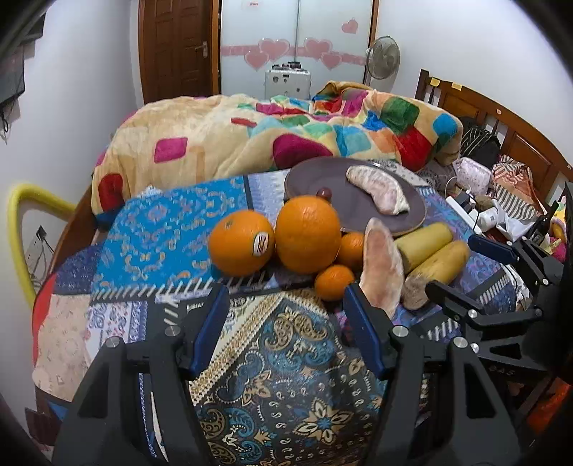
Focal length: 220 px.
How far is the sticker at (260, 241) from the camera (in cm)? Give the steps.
Physical size ~ 1.9 cm
Endpoints: (260, 255), (261, 232)
Apparent size = sqrt((261 - 260)**2 + (255 - 232)**2) = 23 px
Distance from the camera = focal length * physical size / apparent size = 220 * 1.9 / 23 = 18.2 cm
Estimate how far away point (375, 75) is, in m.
1.37
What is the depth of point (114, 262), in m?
0.20
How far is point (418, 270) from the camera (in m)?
0.17
